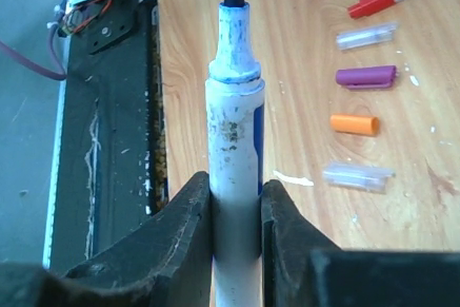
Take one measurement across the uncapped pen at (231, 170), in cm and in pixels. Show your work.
Physical size: about 1.4 cm
Endpoints: (208, 170), (261, 170)
Size in pixels = 261 - 208 = 53 px
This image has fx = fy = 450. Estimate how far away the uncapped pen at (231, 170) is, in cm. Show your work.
Depth = focal length * physical size / size in pixels = 450 * 1.4 / 53 = 11.9 cm
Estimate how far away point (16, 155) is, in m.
0.51
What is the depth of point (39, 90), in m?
0.54
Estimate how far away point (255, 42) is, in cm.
39.3
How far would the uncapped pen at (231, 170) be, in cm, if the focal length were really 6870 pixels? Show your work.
Depth = focal length * physical size / size in pixels = 6870 * 1.4 / 53 = 181.5 cm
